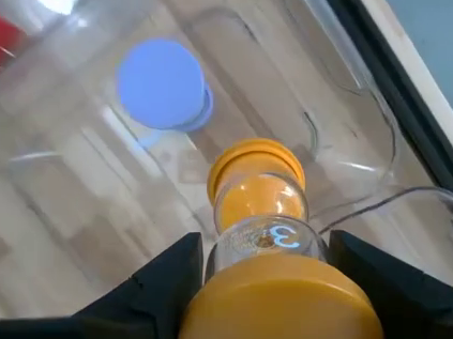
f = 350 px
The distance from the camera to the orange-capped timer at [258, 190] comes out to 123 mm.
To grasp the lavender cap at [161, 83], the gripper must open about 45 mm.
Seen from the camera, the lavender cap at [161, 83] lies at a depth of 171 mm.
